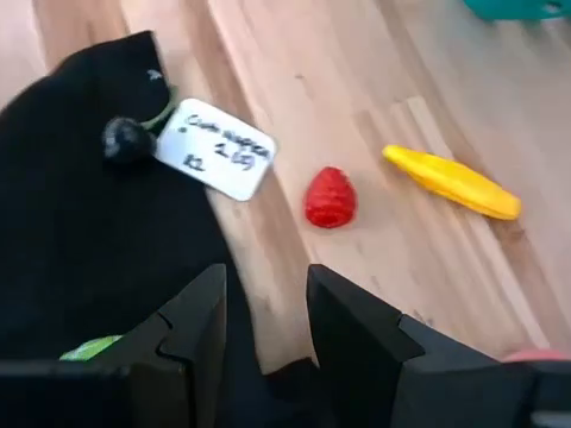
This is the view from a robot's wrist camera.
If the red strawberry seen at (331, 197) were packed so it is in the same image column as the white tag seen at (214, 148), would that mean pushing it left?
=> yes
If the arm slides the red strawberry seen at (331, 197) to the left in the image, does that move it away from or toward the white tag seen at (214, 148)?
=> toward
